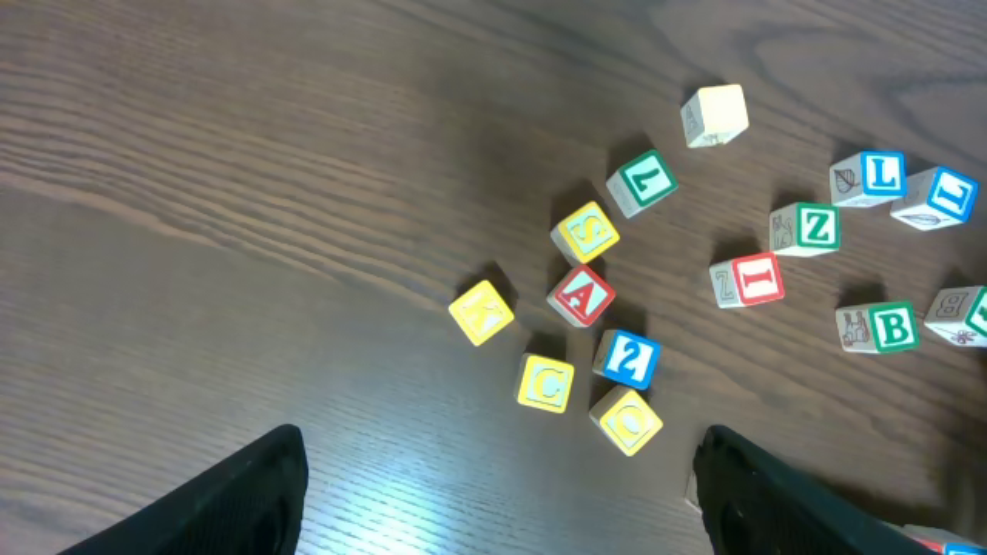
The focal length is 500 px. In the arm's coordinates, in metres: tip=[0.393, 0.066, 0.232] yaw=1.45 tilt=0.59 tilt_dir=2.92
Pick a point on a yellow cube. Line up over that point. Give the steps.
Yellow cube: pixel (481, 313)
Spot straight below the gripper: (469, 376)
Error right in the image ~ 0.006 m
Error up in the image ~ 0.039 m
Image right, in the arm's axes = (cos(yaw), sin(yaw)) = (cos(1.45), sin(1.45)) = (0.121, 0.993)
Image up, in the arm's axes = (-sin(yaw), cos(yaw)) = (-0.993, 0.121)
Move = error right * image right + error up * image up = 0.006 * (0.121, 0.993) + 0.039 * (-0.993, 0.121) = (-0.038, 0.011) m
Goal = tip + move = (0.393, 0.066) + (-0.038, 0.011) = (0.355, 0.077) m
Length of the move = sqrt((-0.038)**2 + 0.011**2) = 0.040 m
Lined up already (within 0.02 m)? 0.040 >= 0.02, so no
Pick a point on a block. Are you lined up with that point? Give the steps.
Block: pixel (714, 110)
Spot straight below the gripper: (469, 376)
Error right in the image ~ 0.157 m
Error up in the image ~ 0.174 m
Image right, in the arm's axes = (cos(yaw), sin(yaw)) = (cos(1.45), sin(1.45)) = (0.121, 0.993)
Image up, in the arm's axes = (-sin(yaw), cos(yaw)) = (-0.993, 0.121)
Move = error right * image right + error up * image up = 0.157 * (0.121, 0.993) + 0.174 * (-0.993, 0.121) = (-0.154, 0.177) m
Goal = tip + move = (0.393, 0.066) + (-0.154, 0.177) = (0.239, 0.243) m
Length of the move = sqrt((-0.154)**2 + 0.177**2) = 0.235 m
Lined up (within 0.02 m)? 0.235 >= 0.02, so no
